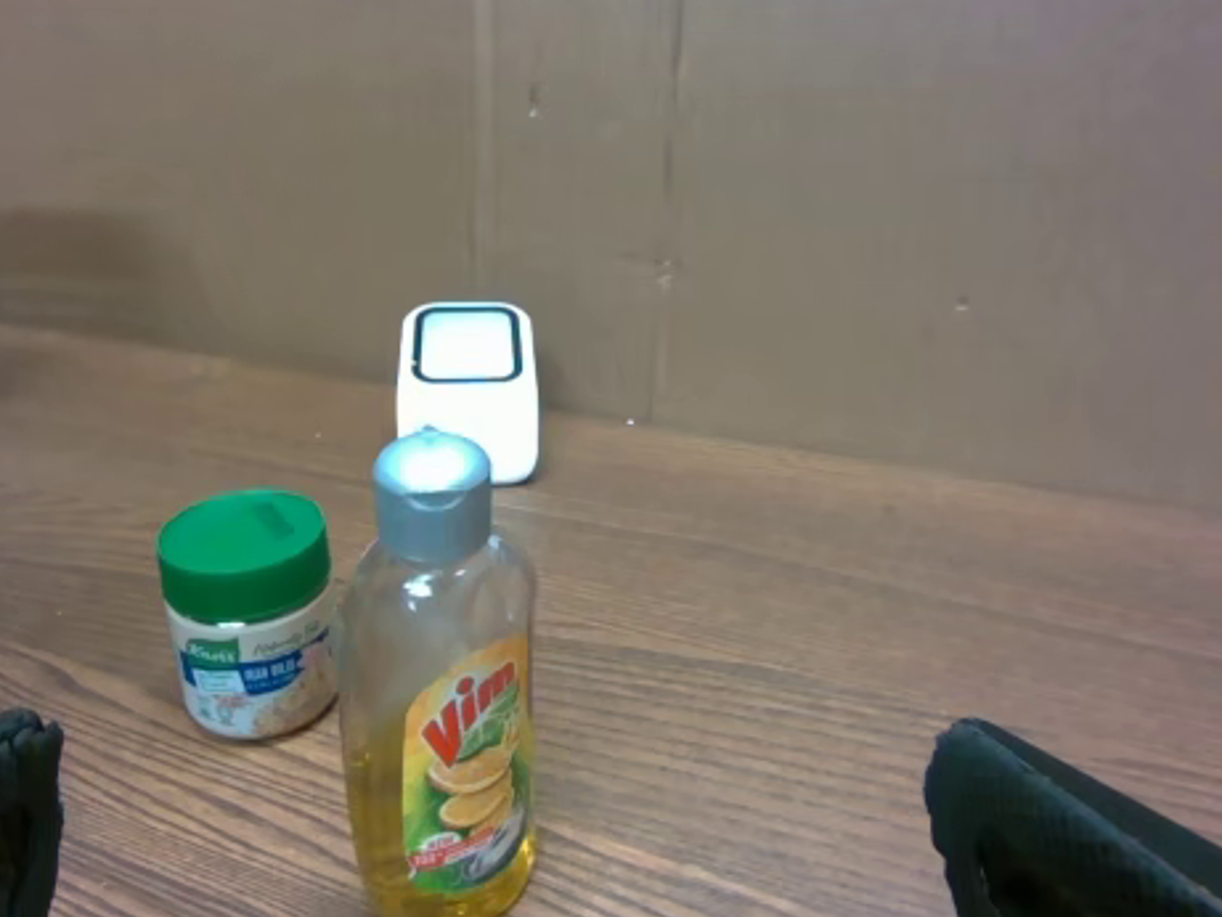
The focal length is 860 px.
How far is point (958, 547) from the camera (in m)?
0.495
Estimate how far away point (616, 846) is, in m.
0.308
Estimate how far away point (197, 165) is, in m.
0.742
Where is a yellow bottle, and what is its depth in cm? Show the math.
Location: (436, 610)
Endpoints: (340, 675), (531, 675)
Span in the image = 531 - 340 = 191 px
True span ≈ 5.4 cm
Distance from the camera = focal length * true span / span in the image = 860 * 5.4 / 191 = 24.3 cm
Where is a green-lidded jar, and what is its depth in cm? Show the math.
Location: (242, 544)
Endpoints: (235, 494), (269, 736)
Span in the image = sqrt((269 - 235)^2 + (736 - 494)^2) = 244 px
True span ≈ 9.9 cm
Distance from the camera = focal length * true span / span in the image = 860 * 9.9 / 244 = 34.9 cm
